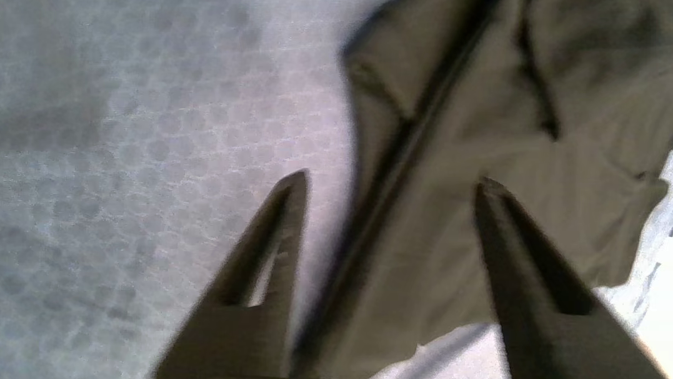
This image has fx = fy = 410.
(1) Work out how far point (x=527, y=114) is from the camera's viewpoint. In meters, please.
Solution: 0.225 m
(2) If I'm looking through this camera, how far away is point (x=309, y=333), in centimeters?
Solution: 18.8 cm
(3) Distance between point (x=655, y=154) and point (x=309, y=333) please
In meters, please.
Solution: 0.527 m
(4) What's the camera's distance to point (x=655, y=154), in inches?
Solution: 19.4 in
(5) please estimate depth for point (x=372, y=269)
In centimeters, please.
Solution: 18.3 cm
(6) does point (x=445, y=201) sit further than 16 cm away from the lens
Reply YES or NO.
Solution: YES
